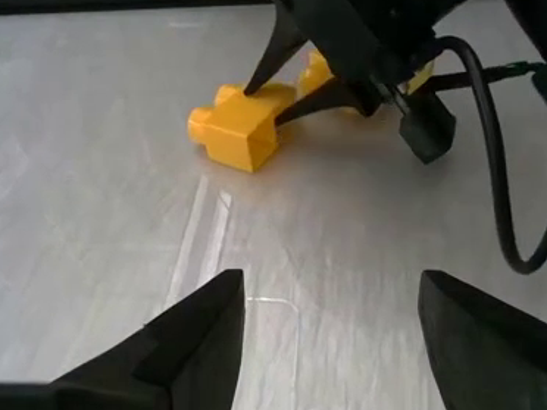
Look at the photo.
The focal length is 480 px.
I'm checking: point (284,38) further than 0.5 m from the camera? No
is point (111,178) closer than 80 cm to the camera Yes
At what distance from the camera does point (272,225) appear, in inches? 11.5 in
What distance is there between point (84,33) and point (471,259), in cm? 46.2 cm
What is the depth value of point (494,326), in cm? 7.5 cm
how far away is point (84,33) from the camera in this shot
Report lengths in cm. 51.9 cm
